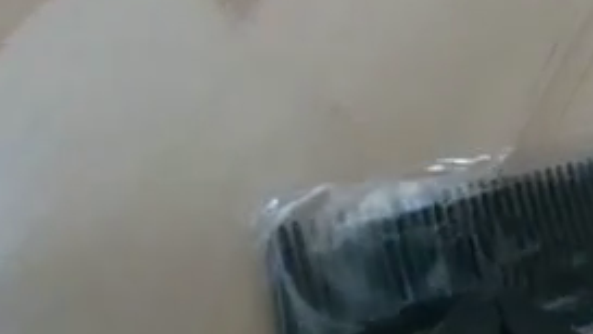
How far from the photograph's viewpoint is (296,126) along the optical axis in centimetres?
10.7

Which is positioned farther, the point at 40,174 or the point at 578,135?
the point at 578,135

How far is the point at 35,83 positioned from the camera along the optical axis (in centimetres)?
10.1

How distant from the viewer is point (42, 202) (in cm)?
9.8

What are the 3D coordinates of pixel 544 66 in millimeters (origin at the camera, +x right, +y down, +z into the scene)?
(44, -18, 121)

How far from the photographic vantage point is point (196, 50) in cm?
10.7

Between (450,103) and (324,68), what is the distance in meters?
0.02

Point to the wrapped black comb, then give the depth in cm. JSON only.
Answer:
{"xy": [554, 243], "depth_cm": 11.3}

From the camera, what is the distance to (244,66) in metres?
0.11

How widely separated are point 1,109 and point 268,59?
36 millimetres

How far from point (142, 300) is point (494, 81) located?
0.07 metres

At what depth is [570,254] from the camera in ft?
0.37

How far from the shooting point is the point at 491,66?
11.8 cm

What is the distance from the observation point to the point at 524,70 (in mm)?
119

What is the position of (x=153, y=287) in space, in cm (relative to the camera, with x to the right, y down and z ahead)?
(-1.9, 1.6, 9.9)

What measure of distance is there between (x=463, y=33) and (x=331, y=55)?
24 millimetres
